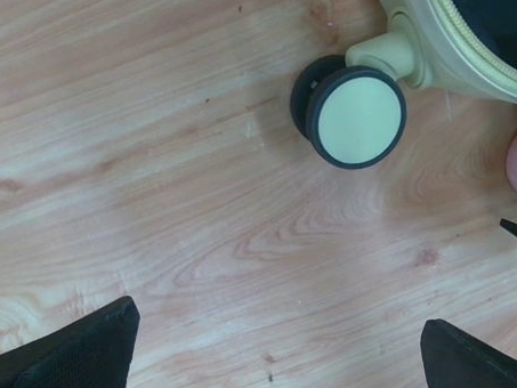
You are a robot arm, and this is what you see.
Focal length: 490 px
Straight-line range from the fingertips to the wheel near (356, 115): 5.9 inches.
